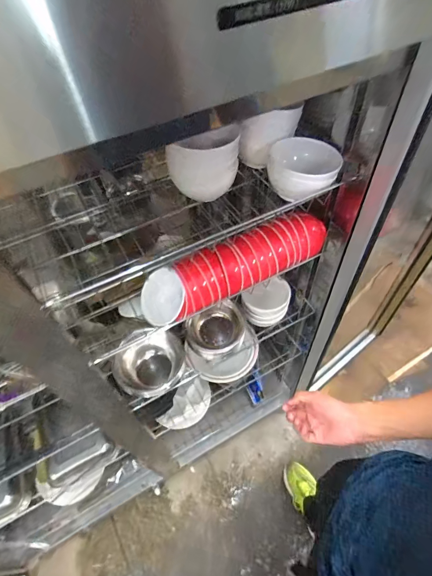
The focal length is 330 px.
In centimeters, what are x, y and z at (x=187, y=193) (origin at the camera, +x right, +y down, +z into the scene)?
(-5.0, -16.7, 58.0)

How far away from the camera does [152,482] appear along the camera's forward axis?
1.183 m

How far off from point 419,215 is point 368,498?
66.40 inches

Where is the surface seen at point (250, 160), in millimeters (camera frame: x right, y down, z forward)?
(66, -244, 624)

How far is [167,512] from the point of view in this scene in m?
1.284

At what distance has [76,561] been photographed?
1202 millimetres

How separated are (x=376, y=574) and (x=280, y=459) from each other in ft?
3.652

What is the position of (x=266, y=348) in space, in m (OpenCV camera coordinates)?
(0.171, 0.207, 1.111)

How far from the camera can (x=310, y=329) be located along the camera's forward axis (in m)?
1.071

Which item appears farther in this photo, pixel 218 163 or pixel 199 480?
pixel 199 480

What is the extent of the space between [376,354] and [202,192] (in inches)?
52.82

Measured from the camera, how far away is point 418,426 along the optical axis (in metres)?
0.486

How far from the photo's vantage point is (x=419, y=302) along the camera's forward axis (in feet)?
5.489

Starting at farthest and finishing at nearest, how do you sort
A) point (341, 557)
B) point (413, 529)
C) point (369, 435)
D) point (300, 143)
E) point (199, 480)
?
point (199, 480)
point (300, 143)
point (369, 435)
point (341, 557)
point (413, 529)

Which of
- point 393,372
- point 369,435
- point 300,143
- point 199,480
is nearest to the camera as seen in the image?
point 369,435

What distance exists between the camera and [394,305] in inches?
53.52

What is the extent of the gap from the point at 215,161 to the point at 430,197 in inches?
63.71

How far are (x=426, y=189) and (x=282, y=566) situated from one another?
1.784 metres

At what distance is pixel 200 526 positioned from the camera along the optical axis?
4.069 feet

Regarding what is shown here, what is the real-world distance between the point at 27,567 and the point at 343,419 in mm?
1231

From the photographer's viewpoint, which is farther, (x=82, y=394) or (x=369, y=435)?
(x=82, y=394)

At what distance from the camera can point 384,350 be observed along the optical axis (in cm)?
155.9

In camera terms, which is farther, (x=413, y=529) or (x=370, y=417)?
(x=370, y=417)
